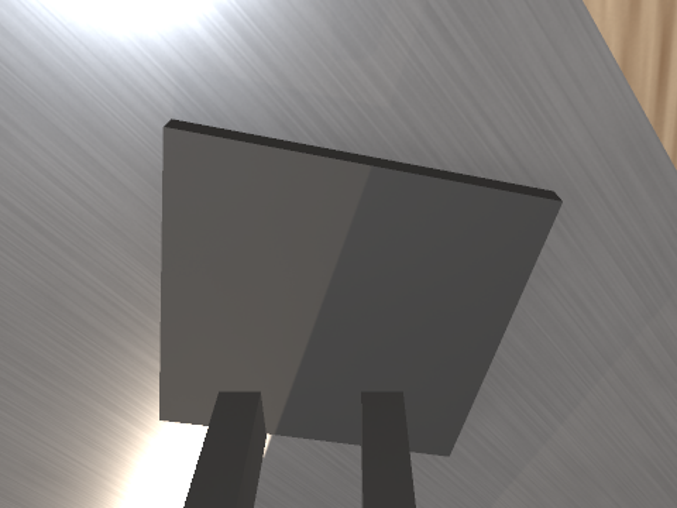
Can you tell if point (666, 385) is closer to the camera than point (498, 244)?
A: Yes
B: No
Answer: B
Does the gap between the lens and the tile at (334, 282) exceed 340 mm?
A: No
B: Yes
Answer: A
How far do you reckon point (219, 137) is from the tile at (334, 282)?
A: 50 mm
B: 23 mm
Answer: A
